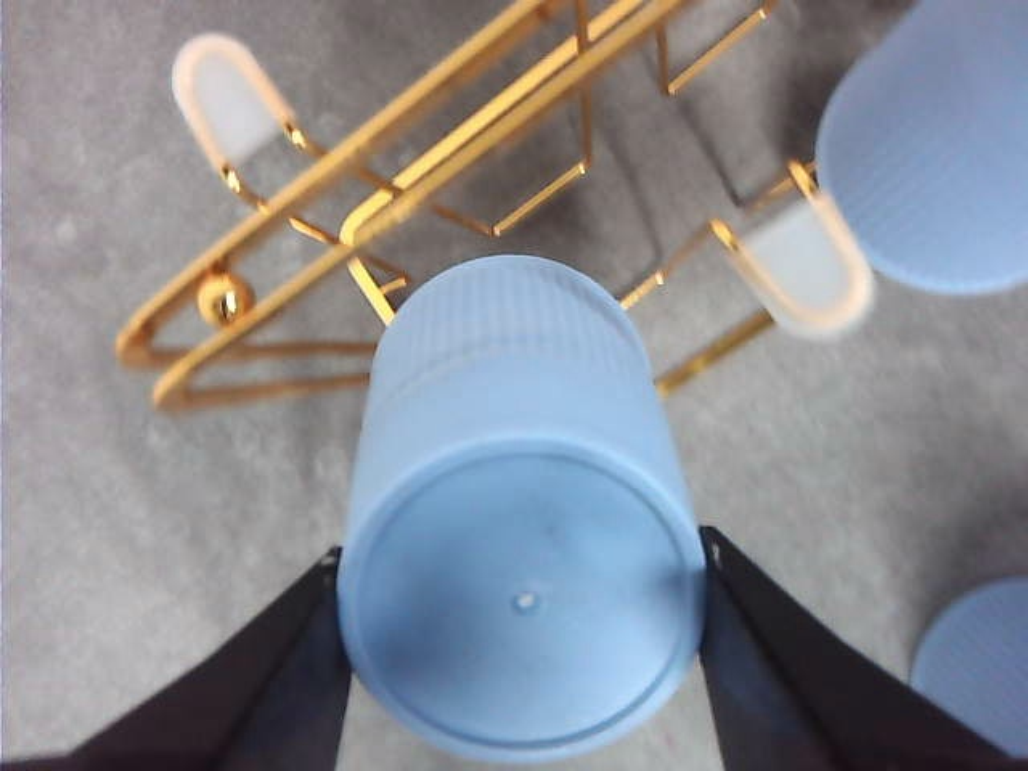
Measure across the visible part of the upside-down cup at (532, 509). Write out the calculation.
Actual size ~ 4.9 cm
Opposite edges: (350, 509), (691, 509)
Size in pixels = 691 - 350 = 341 px
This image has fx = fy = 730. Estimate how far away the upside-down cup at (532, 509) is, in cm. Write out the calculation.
Depth = focal length * actual size / size in pixels = 730 * 4.9 / 341 = 10.5 cm
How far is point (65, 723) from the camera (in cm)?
34.2
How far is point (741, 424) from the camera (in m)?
0.283
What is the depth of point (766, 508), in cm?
28.3
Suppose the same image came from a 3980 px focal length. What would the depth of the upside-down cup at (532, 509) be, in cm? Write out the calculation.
Depth = focal length * actual size / size in pixels = 3980 * 4.9 / 341 = 57.2 cm
